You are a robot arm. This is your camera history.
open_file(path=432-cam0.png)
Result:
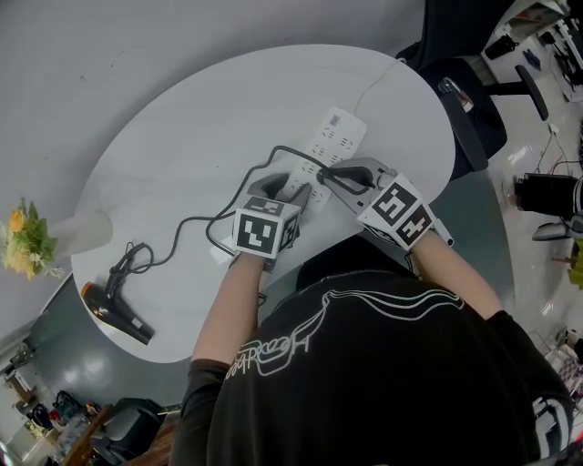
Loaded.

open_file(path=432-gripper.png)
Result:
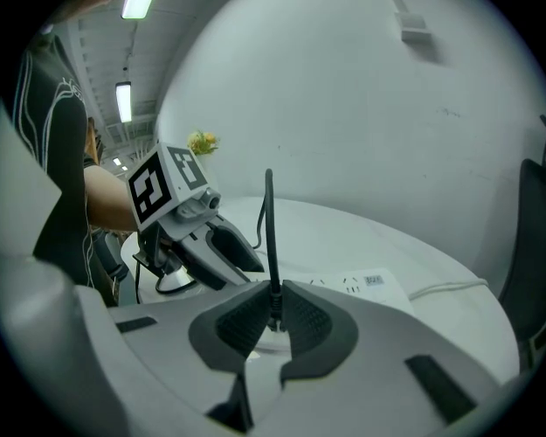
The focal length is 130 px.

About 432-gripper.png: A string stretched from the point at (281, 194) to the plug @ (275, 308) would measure 52.7 cm.
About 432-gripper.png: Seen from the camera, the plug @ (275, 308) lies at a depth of 10.2 cm.
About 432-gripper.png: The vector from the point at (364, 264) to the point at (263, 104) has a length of 66.0 cm.
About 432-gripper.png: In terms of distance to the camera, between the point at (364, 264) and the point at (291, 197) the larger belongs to the point at (291, 197).
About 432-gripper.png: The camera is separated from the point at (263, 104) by 45.8 cm.
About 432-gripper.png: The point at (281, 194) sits 59.3 cm from the camera.
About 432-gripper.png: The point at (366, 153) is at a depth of 31.8 cm.
